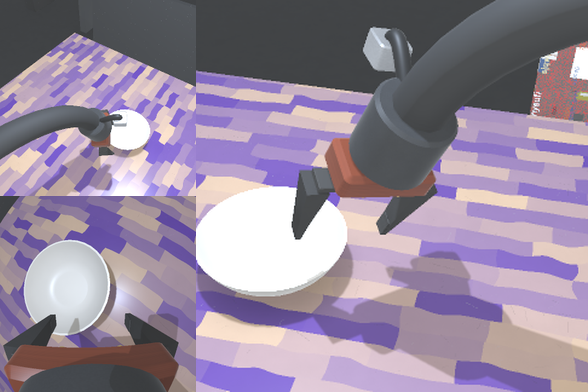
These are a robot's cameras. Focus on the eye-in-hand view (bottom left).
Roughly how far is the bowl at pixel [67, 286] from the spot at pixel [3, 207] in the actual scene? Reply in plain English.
About 51.4cm.
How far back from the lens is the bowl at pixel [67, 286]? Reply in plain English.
It's roughly 24.8cm from the lens.
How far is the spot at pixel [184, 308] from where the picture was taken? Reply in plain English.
The depth is 20.2cm.
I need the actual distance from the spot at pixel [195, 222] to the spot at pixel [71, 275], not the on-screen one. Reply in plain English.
Approximately 26.8cm.
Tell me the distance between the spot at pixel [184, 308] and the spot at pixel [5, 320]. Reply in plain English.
Around 37.8cm.
